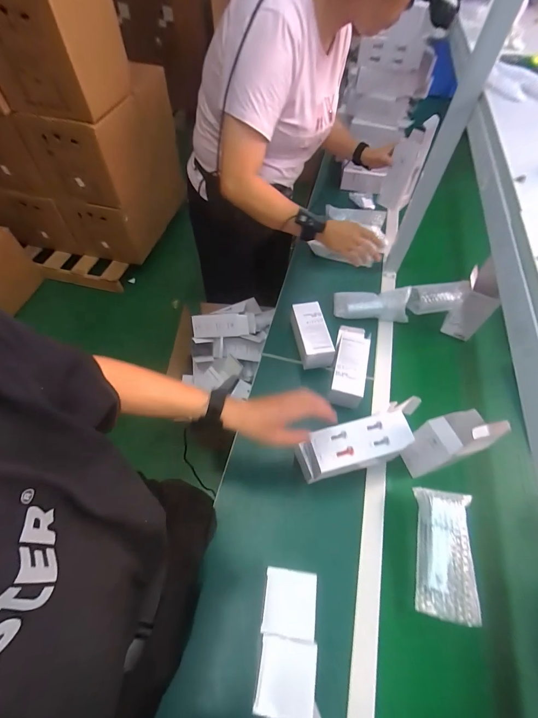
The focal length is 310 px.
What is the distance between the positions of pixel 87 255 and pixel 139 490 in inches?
78.10

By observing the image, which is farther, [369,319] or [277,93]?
[369,319]

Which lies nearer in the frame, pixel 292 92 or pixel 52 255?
pixel 292 92

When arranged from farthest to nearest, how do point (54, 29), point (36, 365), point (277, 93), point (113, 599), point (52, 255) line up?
point (52, 255) > point (54, 29) > point (277, 93) > point (113, 599) > point (36, 365)

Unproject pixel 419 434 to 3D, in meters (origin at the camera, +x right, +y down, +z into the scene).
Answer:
(0.292, 0.147, 0.609)

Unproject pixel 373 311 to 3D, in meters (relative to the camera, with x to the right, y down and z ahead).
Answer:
(0.293, -0.134, 0.874)

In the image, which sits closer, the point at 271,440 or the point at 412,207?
the point at 271,440

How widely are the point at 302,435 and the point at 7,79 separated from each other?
1.80 meters

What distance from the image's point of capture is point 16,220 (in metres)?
1.77

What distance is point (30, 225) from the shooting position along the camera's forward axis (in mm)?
1792

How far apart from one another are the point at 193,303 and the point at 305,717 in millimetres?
1686

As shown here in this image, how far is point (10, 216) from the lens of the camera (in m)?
1.76

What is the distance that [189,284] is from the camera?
1.79 m

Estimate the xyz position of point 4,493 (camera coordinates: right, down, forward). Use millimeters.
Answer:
(-177, 90, 209)

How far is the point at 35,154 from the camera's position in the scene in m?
1.44

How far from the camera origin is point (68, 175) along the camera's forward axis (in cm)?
149.9

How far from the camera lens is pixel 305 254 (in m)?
1.05

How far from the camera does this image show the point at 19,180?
1.59 m

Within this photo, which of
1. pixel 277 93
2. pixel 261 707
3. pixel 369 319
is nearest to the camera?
pixel 261 707

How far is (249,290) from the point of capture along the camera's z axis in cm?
105.9

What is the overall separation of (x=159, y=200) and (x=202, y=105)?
3.420ft

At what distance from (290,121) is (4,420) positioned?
818mm

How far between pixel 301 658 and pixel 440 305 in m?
0.87
